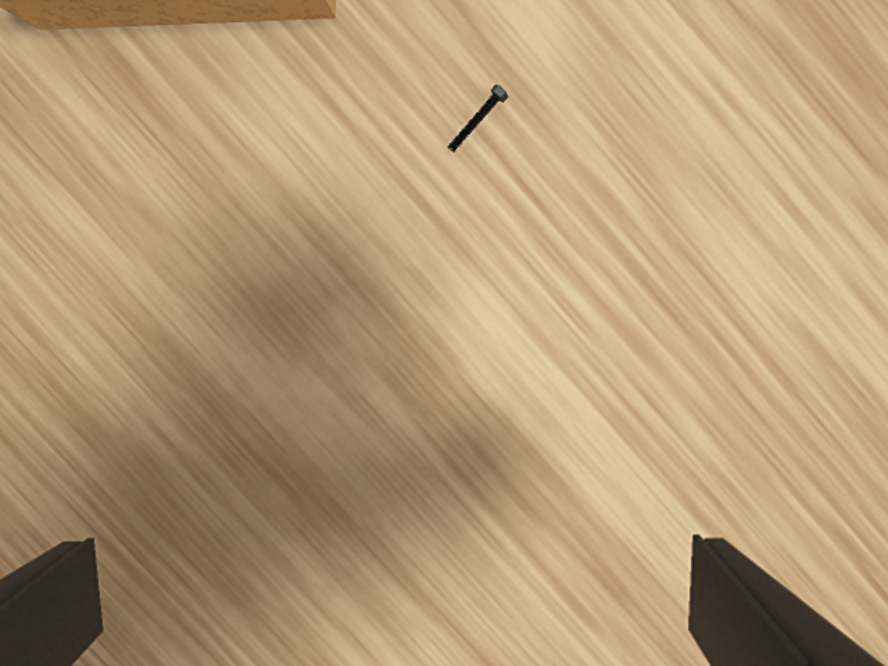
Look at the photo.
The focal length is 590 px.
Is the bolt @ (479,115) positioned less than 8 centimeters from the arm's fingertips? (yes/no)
No

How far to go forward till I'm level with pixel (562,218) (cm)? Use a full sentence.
Only counting the approach direction, pixel (562,218) is forward of the fingertip plane by 10.0 centimeters.

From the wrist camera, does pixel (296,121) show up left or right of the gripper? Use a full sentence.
Compared with the jaws, pixel (296,121) is off to the left.

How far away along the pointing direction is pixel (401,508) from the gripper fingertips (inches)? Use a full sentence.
The fingertips would draw even with pixel (401,508) after a forward move of 3.9 inches.

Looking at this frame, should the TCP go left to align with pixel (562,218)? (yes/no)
No

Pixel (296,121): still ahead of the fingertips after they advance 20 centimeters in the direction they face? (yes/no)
No

